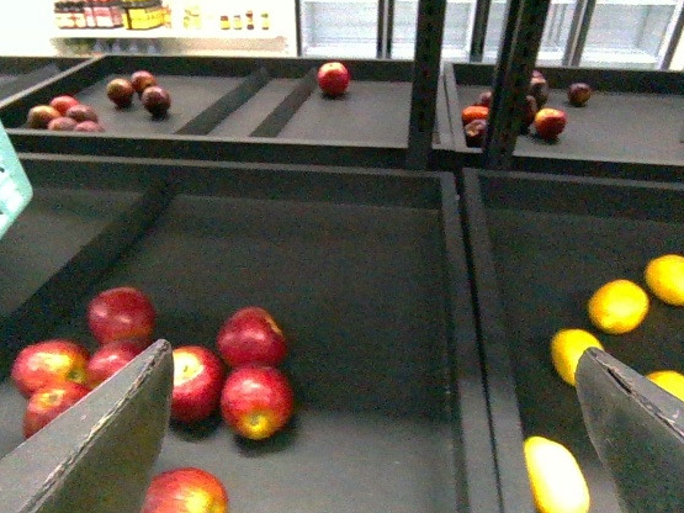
Who's closer to the camera, pixel <434, 308> or pixel <603, 365>?
Pixel <603, 365>.
camera to pixel <187, 408> distance pls
Say it as you would aloud.
Five hundred twenty-eight millimetres.
If I'm looking through this camera, how far away is pixel <176, 411>? Say it as you would aloud.
Five hundred twenty-seven millimetres.
Depth-wise, how much farther is pixel <433, 95> than pixel <406, 474>? Say it as you would aloud.
Three hundred eighty-eight millimetres.
Checking: how far is pixel <290, 459> from my camera right now? Say it as you would aloud.
Five hundred fifteen millimetres.
Measure how far pixel <187, 408> and pixel <434, 308> are from each other. Say it as you would aloud.
Three hundred seventy millimetres.
